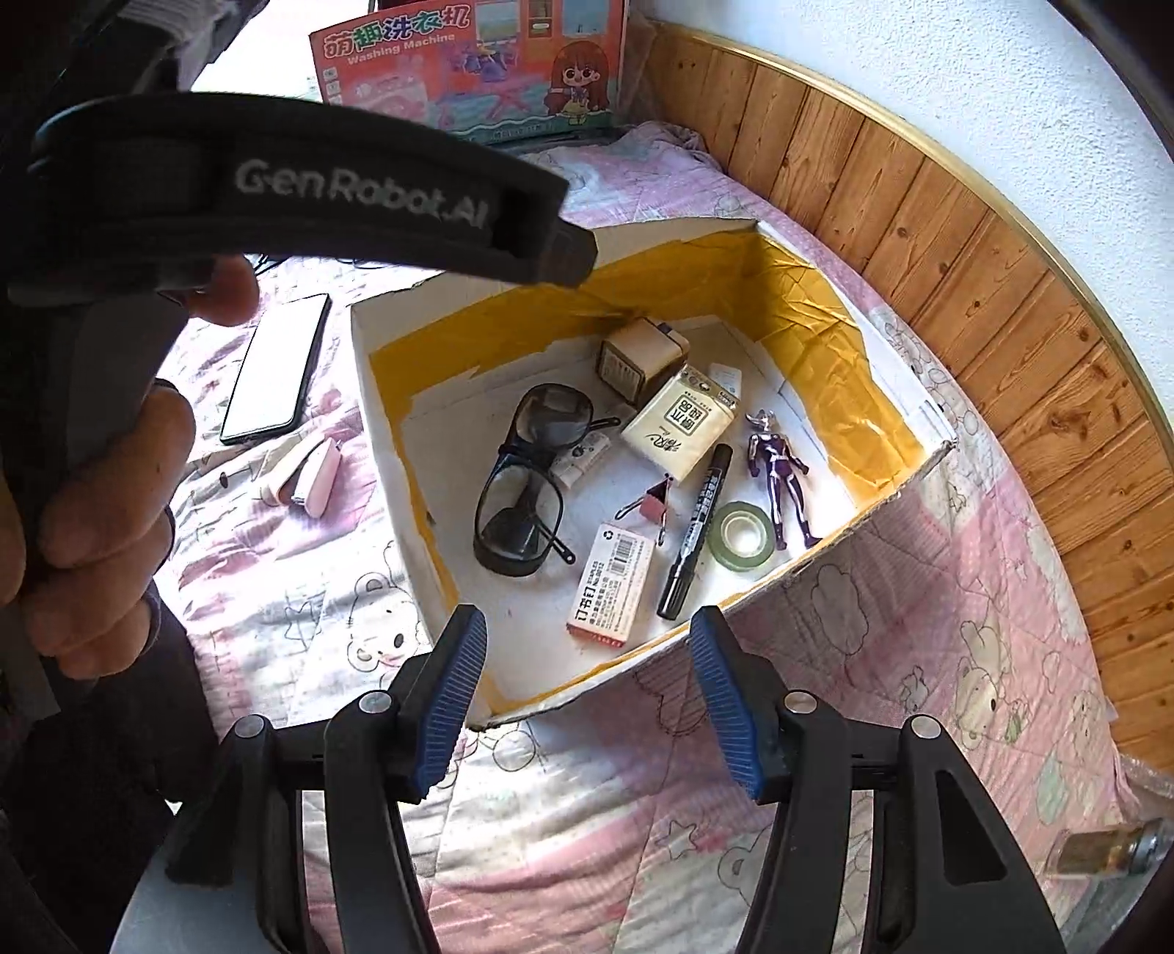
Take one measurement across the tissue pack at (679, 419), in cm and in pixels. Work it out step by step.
Real size ≈ 5.3 cm
Edge pixels: (653, 397), (712, 446)
Size in the image = √((712 - 653)² + (446 - 397)²) = 77 px
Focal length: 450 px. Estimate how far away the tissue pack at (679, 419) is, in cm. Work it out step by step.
Depth = focal length × real size / size in the image = 450 × 5.3 / 77 = 31.0 cm
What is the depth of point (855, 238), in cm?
43.4
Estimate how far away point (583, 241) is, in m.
0.112
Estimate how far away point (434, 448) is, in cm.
31.1
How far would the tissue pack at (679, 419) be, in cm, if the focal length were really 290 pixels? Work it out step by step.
Depth = focal length × real size / size in the image = 290 × 5.3 / 77 = 20.0 cm
